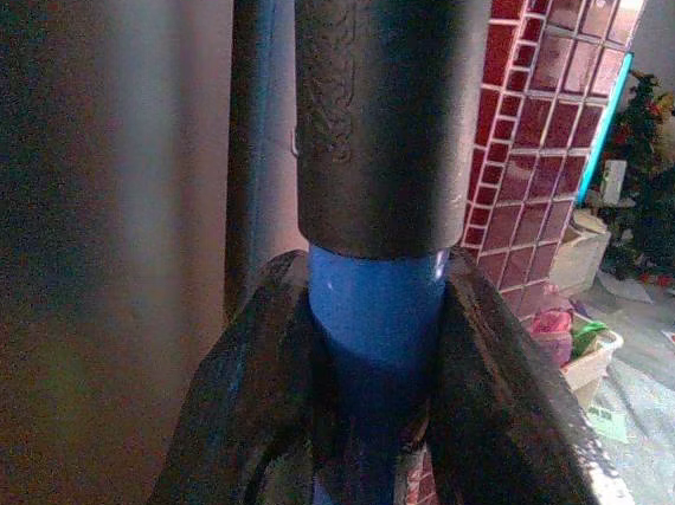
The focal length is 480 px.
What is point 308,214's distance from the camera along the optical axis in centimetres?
6.8

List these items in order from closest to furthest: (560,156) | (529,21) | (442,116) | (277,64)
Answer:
1. (442,116)
2. (529,21)
3. (560,156)
4. (277,64)

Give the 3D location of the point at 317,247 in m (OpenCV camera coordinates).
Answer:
(-0.003, -0.001, 0.067)

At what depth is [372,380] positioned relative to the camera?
0.073m

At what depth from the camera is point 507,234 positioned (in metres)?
0.444

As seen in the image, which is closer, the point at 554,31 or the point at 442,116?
the point at 442,116

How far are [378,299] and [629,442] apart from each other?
1448 mm

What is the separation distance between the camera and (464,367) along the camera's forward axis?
0.066 m

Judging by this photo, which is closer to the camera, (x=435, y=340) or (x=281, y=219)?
(x=435, y=340)

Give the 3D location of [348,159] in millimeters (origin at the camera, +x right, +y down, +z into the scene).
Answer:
(1, -12, 61)

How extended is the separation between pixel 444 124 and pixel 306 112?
18 millimetres

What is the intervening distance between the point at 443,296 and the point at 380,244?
1.7 centimetres

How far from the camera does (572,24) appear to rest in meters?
0.373

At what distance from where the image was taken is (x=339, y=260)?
65 mm

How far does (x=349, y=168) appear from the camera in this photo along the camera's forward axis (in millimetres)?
61

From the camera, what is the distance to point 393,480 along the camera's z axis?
8.4 cm

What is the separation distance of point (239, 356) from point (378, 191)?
2.8 centimetres

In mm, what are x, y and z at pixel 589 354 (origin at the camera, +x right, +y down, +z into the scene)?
(464, 187, 892)

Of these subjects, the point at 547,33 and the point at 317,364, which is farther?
the point at 547,33

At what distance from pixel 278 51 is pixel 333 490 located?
670 millimetres

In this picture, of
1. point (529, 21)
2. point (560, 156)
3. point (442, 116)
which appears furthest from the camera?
point (560, 156)

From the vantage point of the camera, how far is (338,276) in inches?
2.61
